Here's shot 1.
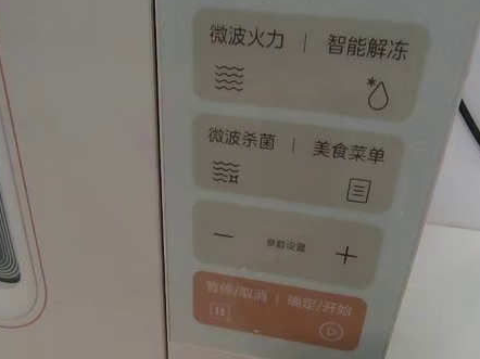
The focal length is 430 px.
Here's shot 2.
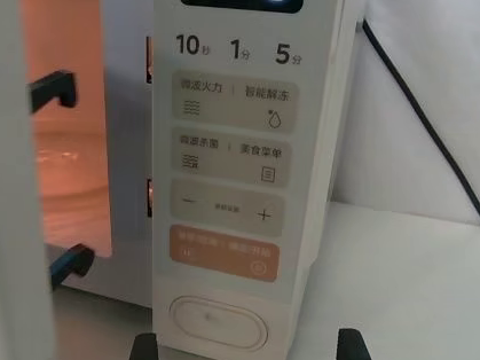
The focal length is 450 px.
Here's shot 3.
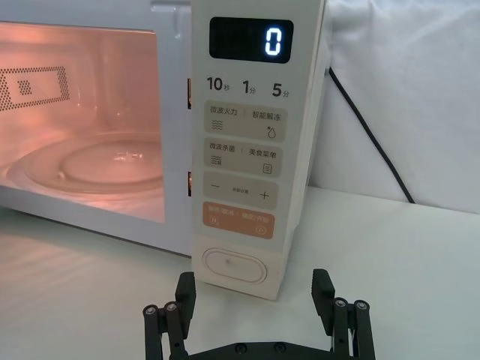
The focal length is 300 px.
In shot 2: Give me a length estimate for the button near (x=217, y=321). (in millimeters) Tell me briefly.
I make the button near (x=217, y=321) about 56 mm.
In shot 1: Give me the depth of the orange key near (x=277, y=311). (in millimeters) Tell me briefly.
It's 145 mm away.
